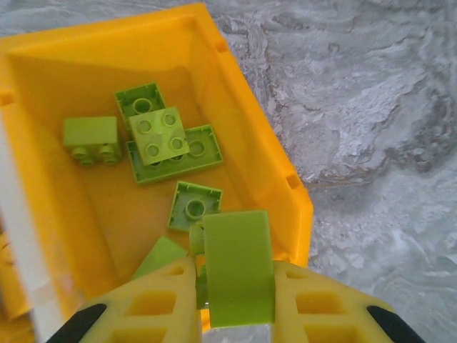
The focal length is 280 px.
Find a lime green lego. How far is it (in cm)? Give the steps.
Position in the image: (91, 137)
Endpoints: (64, 143), (119, 139)
Span in pixels = sqrt((119 - 64)**2 + (143 - 139)**2) = 55 px
Actual span ~ 3.2 cm
Depth = focal length * actual span / span in pixels = 280 * 3.2 / 55 = 16.3 cm
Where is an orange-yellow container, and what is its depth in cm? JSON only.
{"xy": [98, 221], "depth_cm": 19.0}
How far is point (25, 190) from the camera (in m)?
0.119
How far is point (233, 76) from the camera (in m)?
0.159
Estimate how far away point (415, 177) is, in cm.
26.0
